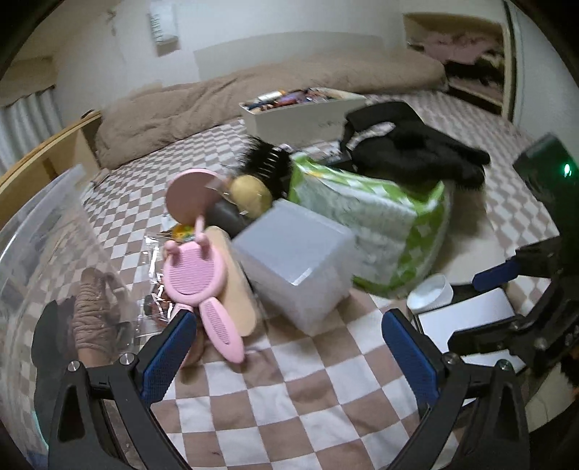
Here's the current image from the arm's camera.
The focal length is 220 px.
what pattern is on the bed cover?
It has a checkered pattern of light and brownish-grey squares.
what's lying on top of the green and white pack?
a black item
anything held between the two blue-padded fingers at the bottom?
no, nothing
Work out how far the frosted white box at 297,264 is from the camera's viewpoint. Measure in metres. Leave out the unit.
0.165
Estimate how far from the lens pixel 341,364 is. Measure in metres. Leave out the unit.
0.185
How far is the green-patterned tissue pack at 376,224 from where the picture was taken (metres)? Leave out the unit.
0.198
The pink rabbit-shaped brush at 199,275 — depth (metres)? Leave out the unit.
0.220
